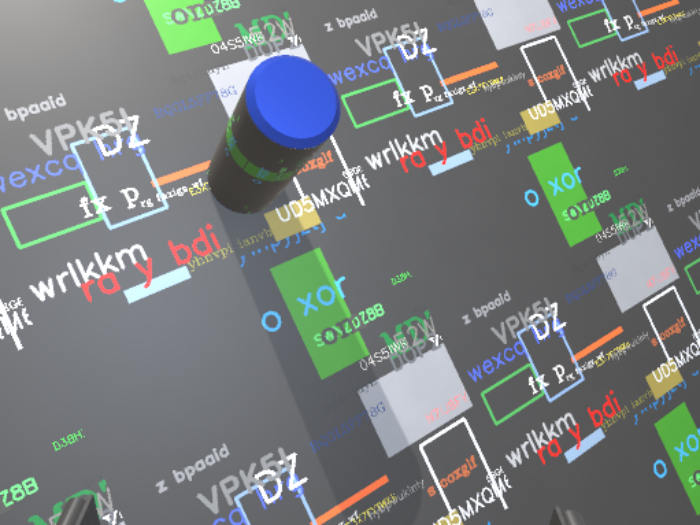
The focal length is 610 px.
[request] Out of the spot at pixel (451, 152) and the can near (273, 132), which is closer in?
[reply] can near (273, 132)
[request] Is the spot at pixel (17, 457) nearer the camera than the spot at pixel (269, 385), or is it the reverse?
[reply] spot at pixel (17, 457)
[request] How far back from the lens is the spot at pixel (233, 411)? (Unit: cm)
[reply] 40.9
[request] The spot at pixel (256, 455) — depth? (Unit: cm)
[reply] 40.9
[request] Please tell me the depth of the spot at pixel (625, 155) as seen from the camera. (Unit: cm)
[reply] 59.5
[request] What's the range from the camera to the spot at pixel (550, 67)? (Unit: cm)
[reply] 58.1
